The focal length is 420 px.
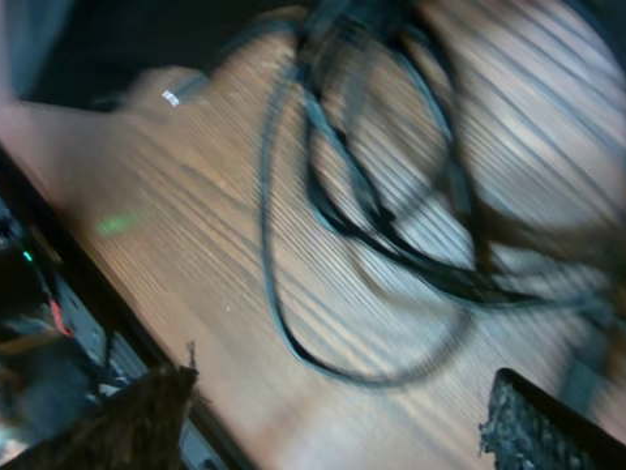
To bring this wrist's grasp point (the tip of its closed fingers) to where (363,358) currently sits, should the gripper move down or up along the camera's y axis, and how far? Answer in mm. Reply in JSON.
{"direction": "down", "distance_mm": 26}

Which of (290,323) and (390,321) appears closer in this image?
(390,321)

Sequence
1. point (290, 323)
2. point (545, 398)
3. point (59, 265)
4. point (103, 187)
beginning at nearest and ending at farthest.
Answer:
point (545, 398) < point (290, 323) < point (103, 187) < point (59, 265)

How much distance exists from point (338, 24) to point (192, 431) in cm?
31.5

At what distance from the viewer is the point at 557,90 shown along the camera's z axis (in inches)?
4.50

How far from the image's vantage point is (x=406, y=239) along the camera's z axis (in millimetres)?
166

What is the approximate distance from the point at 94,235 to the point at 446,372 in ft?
1.07

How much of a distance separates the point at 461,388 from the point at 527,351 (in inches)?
1.47

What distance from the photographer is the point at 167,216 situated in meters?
0.29

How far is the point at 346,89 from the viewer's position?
0.16 metres

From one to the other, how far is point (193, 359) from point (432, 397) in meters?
0.21

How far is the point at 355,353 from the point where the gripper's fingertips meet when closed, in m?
0.12

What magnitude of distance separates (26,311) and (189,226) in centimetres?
22.8

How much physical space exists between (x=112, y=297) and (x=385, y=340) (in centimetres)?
29.5

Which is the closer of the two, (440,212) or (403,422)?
(440,212)

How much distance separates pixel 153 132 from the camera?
0.26 m

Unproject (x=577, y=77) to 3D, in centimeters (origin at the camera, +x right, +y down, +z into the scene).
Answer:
(7.2, -4.3, 11.0)

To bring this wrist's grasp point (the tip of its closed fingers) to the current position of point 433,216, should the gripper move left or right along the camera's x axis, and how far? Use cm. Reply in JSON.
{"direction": "right", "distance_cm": 3.9}

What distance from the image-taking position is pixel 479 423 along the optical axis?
0.569 ft

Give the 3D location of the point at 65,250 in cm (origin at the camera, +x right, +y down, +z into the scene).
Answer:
(-23.0, 1.4, 41.1)

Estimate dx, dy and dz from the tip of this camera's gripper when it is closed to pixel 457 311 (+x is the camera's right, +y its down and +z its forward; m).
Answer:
(0.050, -0.004, 0.067)

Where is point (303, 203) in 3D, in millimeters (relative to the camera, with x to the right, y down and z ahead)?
(-4, -15, 197)

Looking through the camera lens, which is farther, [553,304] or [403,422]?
[403,422]

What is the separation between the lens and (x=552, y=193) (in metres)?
0.12

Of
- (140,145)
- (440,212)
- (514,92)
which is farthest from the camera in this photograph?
(140,145)

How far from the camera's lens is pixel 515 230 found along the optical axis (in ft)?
0.45

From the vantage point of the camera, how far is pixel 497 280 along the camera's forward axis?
0.15 m
